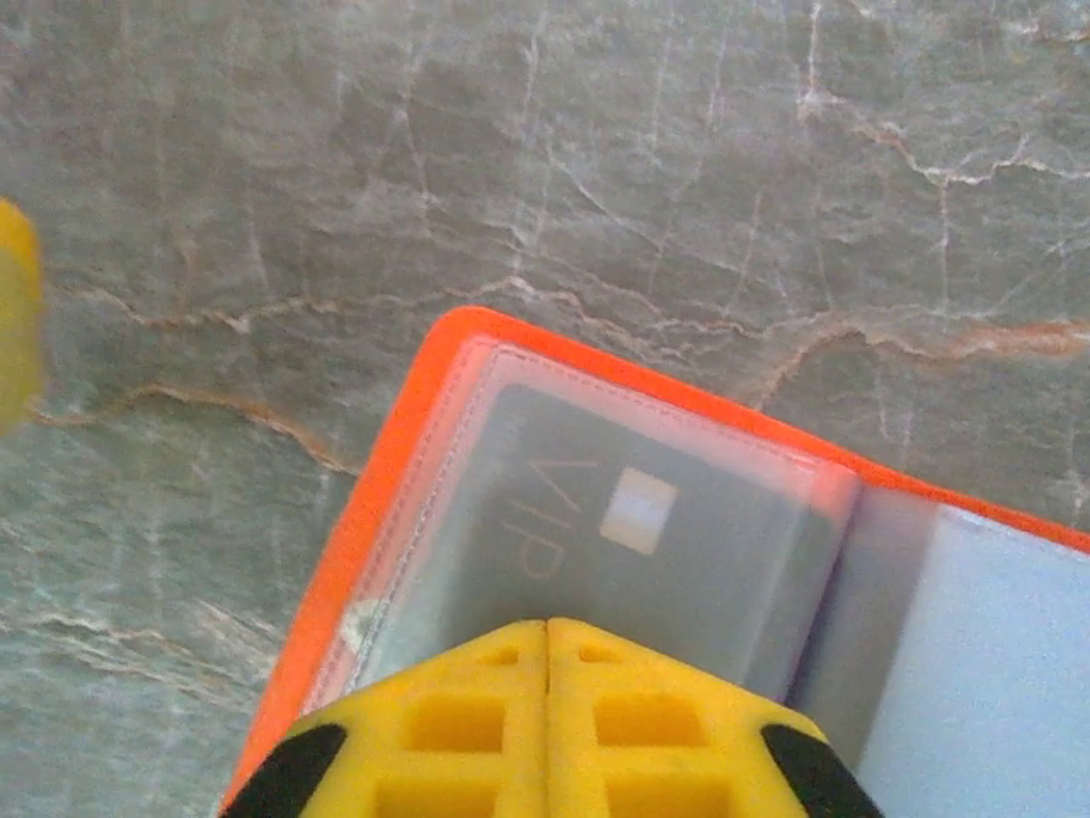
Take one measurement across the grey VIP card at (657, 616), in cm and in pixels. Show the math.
Actual span: about 5.9 cm
Endpoints: (431, 526), (793, 671)
Apparent span = sqrt((793 - 431)^2 + (671 - 526)^2) = 390 px
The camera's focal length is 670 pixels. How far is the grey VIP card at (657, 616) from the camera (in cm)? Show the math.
Depth = focal length * actual span / apparent span = 670 * 5.9 / 390 = 10.1 cm
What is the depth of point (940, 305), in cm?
11.1
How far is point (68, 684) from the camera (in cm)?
11.0
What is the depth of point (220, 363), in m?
0.117
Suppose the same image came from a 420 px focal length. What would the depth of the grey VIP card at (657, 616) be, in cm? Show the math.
Depth = focal length * actual span / apparent span = 420 * 5.9 / 390 = 6.4 cm
